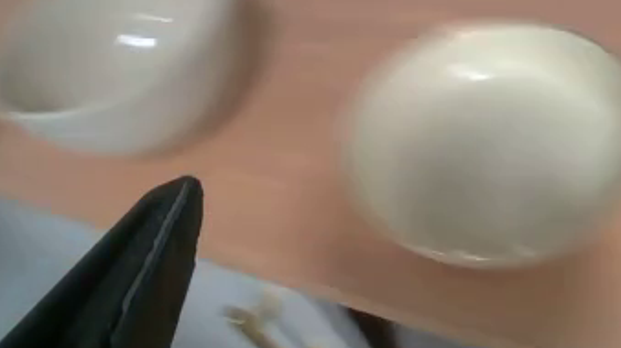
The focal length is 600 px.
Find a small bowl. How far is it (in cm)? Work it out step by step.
Pixel: (118, 44)
Opposite edges: (5, 35), (234, 55)
Apparent size = √((234 - 5)² + (55 - 35)²) = 230 px
Physical size ≈ 14.3 cm
Depth = focal length × physical size / apparent size = 600 × 14.3 / 230 = 37.3 cm
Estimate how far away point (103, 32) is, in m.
0.387
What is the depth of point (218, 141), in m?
0.368
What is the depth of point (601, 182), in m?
0.273
